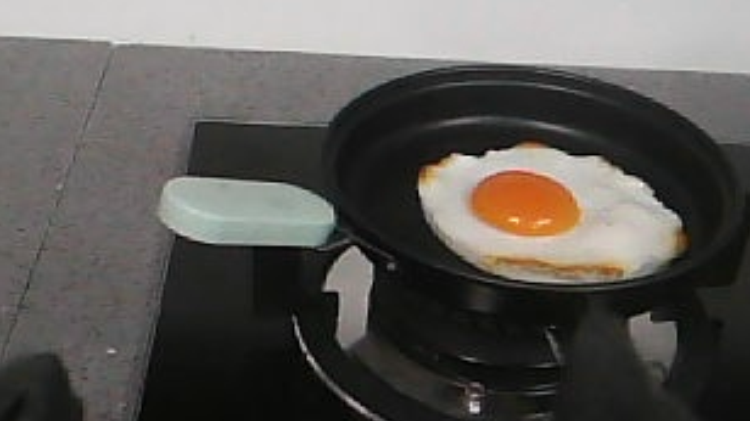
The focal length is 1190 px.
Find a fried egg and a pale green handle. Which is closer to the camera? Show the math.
Fried egg: at (532, 212), depth: about 46.4 cm
Pale green handle: at (225, 212), depth: about 38.9 cm
Depths: 38.9 < 46.4
Answer: pale green handle
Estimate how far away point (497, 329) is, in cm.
46.3
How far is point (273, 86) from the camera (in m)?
0.716
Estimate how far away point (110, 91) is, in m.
0.699
